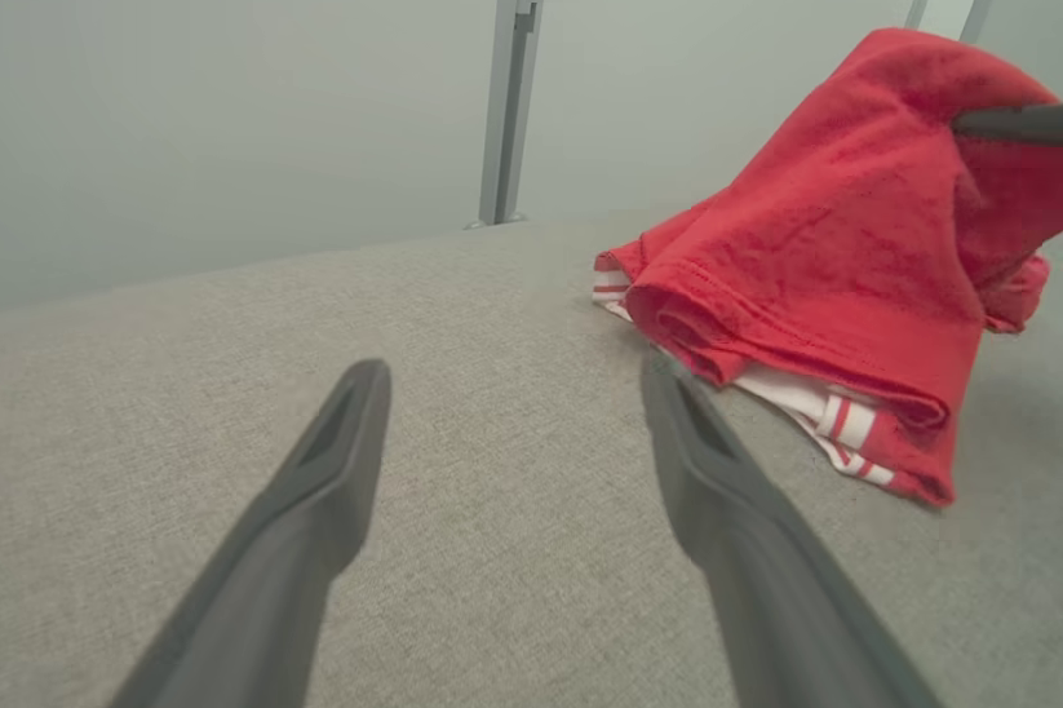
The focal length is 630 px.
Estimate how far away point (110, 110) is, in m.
0.548
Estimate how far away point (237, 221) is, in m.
0.662
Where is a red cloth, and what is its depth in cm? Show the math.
Location: (832, 274)
Edges: (781, 370), (972, 48)
Apparent span = sqrt((972 - 781)**2 + (370 - 48)**2) = 374 px
Physical span ~ 17.4 cm
Distance from the camera = focal length * physical span / apparent span = 630 * 17.4 / 374 = 29.3 cm
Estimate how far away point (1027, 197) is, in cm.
31.7
